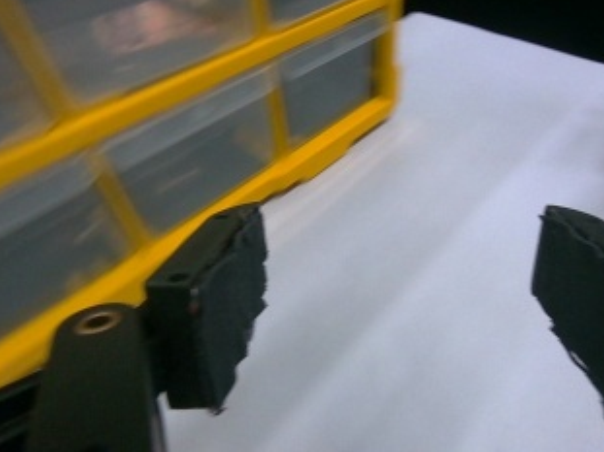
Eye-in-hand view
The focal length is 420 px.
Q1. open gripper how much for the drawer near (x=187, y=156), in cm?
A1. 10.7 cm.

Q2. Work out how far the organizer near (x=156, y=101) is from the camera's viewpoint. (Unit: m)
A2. 0.222 m.

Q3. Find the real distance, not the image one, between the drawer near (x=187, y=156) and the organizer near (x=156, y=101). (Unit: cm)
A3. 4.6 cm.

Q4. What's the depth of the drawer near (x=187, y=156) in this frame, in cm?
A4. 26.2 cm.

